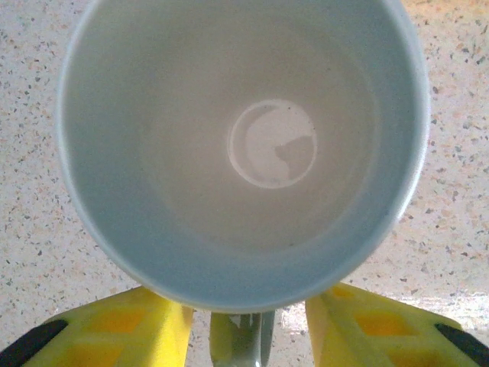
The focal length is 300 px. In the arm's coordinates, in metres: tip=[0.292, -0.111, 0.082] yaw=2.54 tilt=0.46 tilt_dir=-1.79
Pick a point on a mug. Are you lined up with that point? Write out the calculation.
Mug: pixel (241, 139)
Where the gripper would land: (248, 292)
Gap right in the image ≈ -0.015 m
Gap up in the image ≈ 0.053 m
Image right, in the arm's axes = (cos(yaw), sin(yaw)) = (cos(2.54), sin(2.54)) = (-0.824, 0.566)
Image up, in the arm's axes = (-sin(yaw), cos(yaw)) = (-0.566, -0.824)
Move = gap right × image right + gap up × image up = -0.015 × (-0.824, 0.566) + 0.053 × (-0.566, -0.824) = (-0.018, -0.052) m
Target = tip + move = (0.292, -0.111) + (-0.018, -0.052) = (0.274, -0.163) m
Distance to move = √((-0.018)² + (-0.052)²) = 0.055 m
Lined up (within 0.02 m)? 0.055 ≥ 0.02, so no
